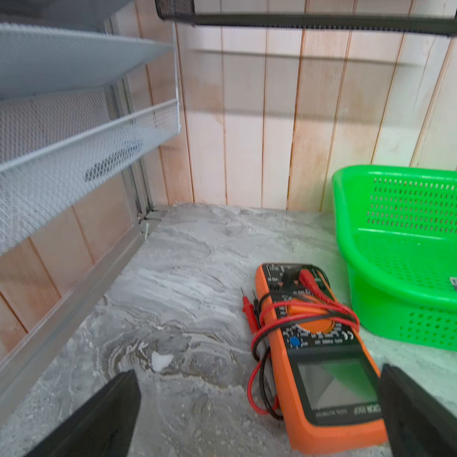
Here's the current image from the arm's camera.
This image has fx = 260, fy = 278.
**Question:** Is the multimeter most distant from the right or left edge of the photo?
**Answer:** left

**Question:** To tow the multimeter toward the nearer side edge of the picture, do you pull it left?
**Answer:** no

